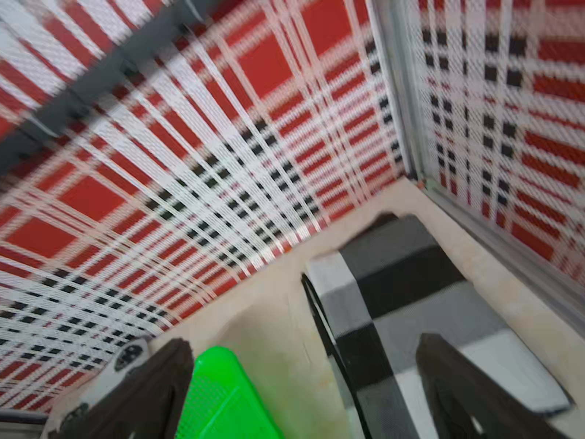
point 366,301 distance from viewpoint (inches): 16
farther item, point 477,150 vs point 555,101: point 477,150
point 510,376 observed depth (inches): 11
3D distance between point 366,301 and point 477,150 (inches): 11
distance camera to point 193,160 (inches): 18
foreground pick, point 570,301 vs point 136,289: point 570,301
measured distance point 136,289 to point 510,376 (inches): 27
